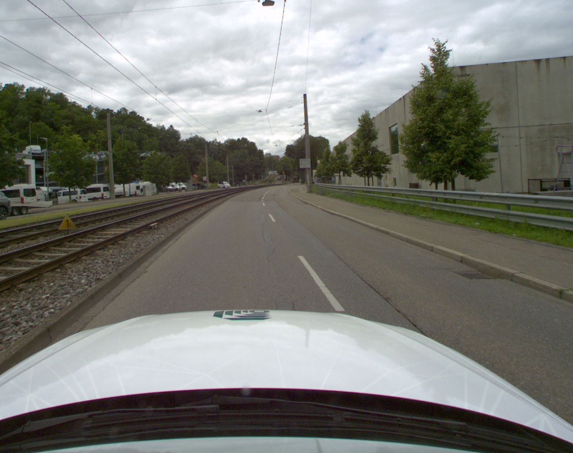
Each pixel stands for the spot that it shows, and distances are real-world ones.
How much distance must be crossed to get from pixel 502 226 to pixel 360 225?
3893 millimetres

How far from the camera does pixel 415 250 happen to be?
8.21 metres

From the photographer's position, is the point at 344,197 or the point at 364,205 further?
the point at 344,197

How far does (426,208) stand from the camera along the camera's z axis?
14449mm

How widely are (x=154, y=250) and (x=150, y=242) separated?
2.90ft

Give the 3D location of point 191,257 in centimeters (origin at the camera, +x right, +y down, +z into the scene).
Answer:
(-198, 62, 695)

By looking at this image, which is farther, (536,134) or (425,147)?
(536,134)

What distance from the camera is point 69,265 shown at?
6.17 meters

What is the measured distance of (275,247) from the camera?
318 inches

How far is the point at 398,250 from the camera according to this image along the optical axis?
324 inches

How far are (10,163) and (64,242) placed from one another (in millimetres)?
20932

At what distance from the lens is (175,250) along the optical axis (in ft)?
24.6

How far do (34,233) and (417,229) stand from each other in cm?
1150

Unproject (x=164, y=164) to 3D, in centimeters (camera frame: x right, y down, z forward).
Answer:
(-2171, -1053, 5704)

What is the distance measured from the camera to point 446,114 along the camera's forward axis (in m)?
14.4

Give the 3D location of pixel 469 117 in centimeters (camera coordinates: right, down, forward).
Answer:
(765, -467, 1546)

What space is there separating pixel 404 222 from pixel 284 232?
408cm

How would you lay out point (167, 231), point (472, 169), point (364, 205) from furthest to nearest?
point (364, 205), point (472, 169), point (167, 231)

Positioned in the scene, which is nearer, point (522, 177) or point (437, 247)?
point (437, 247)

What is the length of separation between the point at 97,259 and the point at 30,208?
21003mm

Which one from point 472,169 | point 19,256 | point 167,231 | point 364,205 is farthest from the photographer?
point 364,205

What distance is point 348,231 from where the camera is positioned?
11.0 m

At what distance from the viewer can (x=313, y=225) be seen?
1226cm
